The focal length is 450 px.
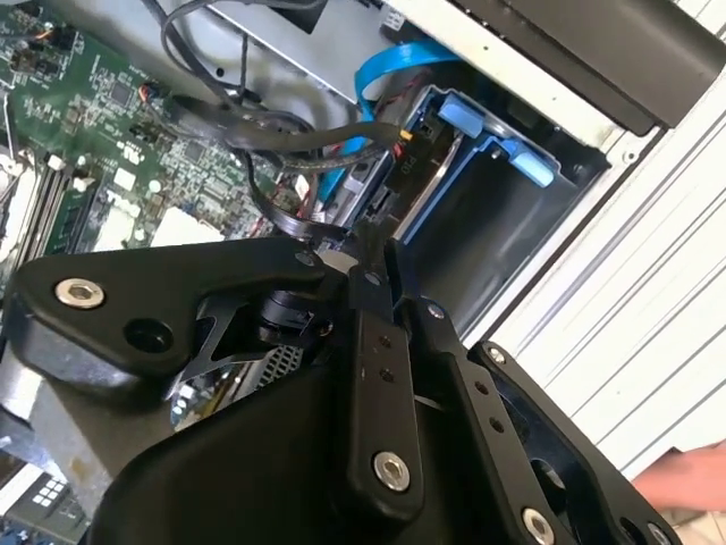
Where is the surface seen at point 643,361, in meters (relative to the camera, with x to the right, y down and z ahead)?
(0.225, 0.073, 0.355)

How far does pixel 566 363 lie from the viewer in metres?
0.36

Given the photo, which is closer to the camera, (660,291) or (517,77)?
(517,77)

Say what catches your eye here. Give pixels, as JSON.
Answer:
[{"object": "blue flat cable", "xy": [385, 70]}, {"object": "black disk wire", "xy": [297, 223]}]

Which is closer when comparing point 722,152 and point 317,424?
point 317,424

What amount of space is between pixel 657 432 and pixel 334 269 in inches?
15.46

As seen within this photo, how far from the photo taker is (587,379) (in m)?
0.37

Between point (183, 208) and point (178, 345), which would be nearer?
point (178, 345)

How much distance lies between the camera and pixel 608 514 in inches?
3.12

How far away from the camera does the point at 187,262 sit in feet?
0.30

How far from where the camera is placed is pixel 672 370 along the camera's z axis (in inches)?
14.02

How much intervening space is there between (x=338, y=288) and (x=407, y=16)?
9.1 centimetres

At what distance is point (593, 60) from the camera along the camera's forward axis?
0.14 m

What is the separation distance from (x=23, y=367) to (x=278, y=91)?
0.28 m

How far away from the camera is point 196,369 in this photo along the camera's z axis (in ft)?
0.30

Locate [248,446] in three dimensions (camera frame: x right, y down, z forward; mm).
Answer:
(-17, 27, 67)

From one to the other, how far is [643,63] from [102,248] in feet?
1.18

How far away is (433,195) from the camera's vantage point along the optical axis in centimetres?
21.2
